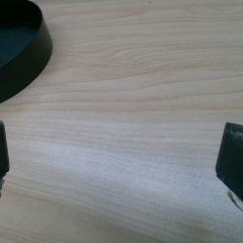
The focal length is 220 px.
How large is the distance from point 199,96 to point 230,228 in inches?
3.45

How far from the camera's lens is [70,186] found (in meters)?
0.13

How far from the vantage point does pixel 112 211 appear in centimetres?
12.2

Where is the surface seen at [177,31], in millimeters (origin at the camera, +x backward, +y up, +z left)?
(-219, 86, -53)

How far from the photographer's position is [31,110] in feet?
0.57

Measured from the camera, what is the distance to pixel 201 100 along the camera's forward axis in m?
0.16

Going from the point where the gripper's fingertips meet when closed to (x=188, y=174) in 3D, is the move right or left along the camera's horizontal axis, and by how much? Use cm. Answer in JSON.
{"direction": "right", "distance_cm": 4.4}

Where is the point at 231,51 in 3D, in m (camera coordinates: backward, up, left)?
(-0.193, 0.058, -0.089)

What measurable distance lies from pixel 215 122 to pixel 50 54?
0.529 feet

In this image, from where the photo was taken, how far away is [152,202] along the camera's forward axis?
12.4 cm

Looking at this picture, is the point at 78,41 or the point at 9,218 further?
the point at 78,41

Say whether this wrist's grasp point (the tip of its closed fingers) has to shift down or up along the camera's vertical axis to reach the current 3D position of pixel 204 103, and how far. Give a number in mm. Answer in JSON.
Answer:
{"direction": "up", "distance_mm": 19}

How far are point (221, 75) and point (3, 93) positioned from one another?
6.96 inches

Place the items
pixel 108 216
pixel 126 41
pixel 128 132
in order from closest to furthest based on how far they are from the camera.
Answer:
1. pixel 108 216
2. pixel 128 132
3. pixel 126 41

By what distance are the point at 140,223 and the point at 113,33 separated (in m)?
0.18

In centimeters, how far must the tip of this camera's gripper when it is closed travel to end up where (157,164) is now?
4.2

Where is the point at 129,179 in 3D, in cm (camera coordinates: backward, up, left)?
(-13.3, -3.5, -0.4)

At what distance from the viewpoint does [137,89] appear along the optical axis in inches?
6.98

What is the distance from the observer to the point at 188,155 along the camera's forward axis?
0.457ft

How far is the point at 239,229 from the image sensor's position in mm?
114

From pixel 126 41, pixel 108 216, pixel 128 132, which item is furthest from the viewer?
pixel 126 41

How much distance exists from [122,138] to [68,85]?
0.07 meters

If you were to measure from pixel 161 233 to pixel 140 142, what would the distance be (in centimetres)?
5.5

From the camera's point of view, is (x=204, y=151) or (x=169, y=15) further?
(x=169, y=15)

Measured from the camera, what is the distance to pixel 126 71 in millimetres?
191

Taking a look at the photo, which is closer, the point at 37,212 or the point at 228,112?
the point at 37,212

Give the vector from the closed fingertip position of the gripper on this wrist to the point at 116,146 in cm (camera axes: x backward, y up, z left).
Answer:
(-3.5, -1.0, -0.2)
